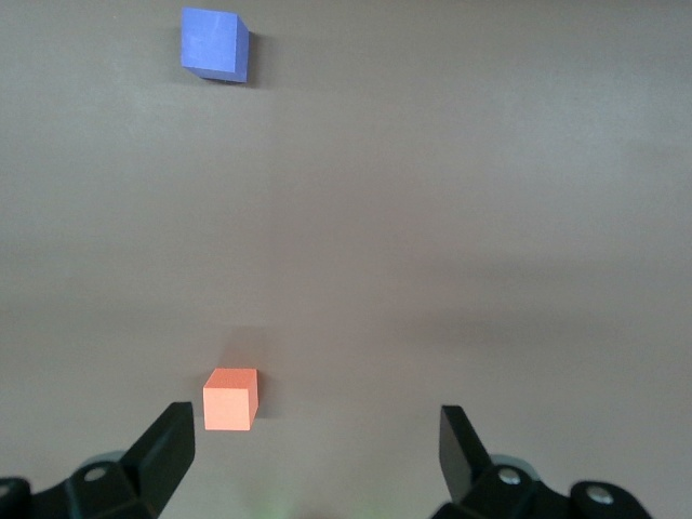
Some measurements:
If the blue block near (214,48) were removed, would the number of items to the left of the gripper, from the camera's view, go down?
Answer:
yes
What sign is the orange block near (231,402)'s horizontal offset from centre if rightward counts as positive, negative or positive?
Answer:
negative
